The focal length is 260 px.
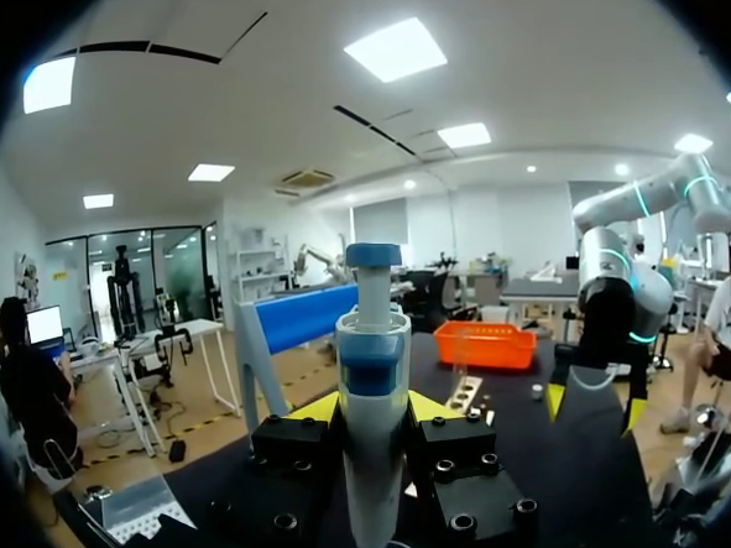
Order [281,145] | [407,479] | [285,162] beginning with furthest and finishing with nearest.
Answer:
[285,162]
[281,145]
[407,479]

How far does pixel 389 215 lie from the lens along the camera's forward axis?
619.4 centimetres

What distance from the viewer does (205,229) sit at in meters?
5.184

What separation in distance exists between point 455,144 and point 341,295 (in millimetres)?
3461

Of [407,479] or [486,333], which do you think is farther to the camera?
[486,333]

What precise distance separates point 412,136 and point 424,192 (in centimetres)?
257.5

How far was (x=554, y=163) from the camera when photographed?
3209 mm

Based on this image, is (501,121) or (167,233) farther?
(167,233)

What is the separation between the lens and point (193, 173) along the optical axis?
2937 millimetres

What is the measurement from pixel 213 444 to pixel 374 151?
380.0 centimetres

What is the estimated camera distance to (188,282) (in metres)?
4.890

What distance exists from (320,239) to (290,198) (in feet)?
4.250

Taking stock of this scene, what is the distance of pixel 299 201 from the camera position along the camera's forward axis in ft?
17.930

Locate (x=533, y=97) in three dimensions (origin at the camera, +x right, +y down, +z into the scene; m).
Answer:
(1.636, -1.816, 1.765)

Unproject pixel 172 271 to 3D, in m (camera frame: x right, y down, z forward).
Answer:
(-4.156, -0.148, 4.563)

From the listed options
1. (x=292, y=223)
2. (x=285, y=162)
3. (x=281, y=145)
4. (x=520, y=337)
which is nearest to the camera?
(x=520, y=337)

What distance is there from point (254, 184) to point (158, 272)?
278.8cm

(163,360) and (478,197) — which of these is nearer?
(163,360)

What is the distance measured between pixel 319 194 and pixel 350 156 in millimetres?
1730

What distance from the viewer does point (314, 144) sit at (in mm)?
3046

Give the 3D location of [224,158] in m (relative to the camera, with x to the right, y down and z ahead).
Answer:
(-1.865, -1.567, 2.900)

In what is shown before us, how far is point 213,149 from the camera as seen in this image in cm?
254.9

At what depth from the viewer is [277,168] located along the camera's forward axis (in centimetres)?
366.7
